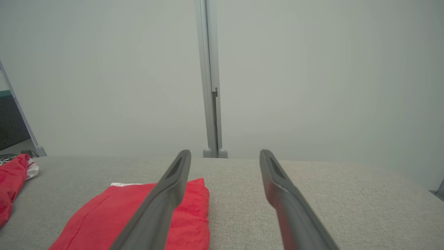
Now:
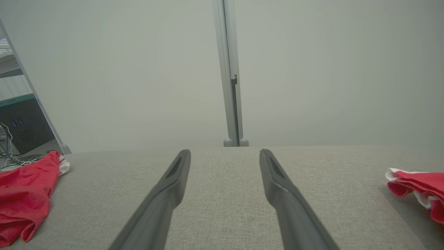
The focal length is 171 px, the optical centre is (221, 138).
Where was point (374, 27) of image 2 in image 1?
[344, 53]
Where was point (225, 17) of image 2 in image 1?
[209, 32]
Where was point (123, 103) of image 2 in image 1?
[103, 107]
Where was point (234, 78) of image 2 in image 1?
[215, 91]
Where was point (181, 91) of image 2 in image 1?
[163, 99]
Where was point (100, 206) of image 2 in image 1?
[62, 213]
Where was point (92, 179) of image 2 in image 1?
[59, 185]
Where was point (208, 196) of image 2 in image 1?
hidden
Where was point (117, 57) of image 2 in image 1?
[100, 62]
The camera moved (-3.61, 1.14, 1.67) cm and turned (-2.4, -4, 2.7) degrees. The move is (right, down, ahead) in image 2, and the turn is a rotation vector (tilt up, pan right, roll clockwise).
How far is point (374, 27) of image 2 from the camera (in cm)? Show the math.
Match in image 1: (344, 53)
Lens distortion: too large to triangulate
Depth ≈ 49.3 cm
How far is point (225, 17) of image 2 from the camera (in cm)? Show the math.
Match in image 1: (209, 32)
Lens distortion: small
Without the rotation = (209, 32) rotated by (2.4, 4, -2.7) degrees = (216, 23)
Shift in x = 216 - 225 = -9 px, too small to triangulate
Depth ≈ 57.4 cm
